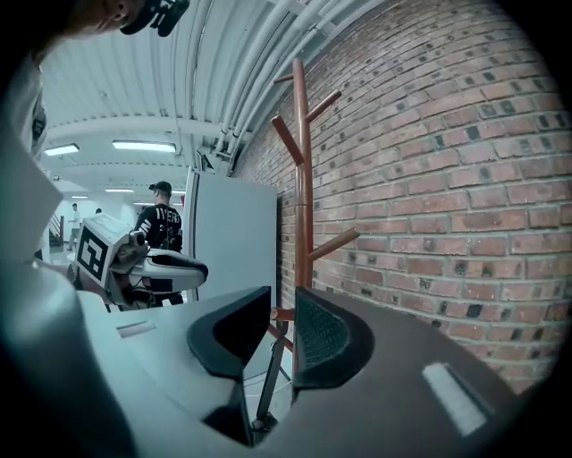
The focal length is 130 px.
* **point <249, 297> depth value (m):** 0.08
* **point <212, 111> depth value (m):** 1.51
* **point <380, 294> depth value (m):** 0.38
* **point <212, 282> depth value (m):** 0.65
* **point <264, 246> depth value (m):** 0.83
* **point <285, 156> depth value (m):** 0.93
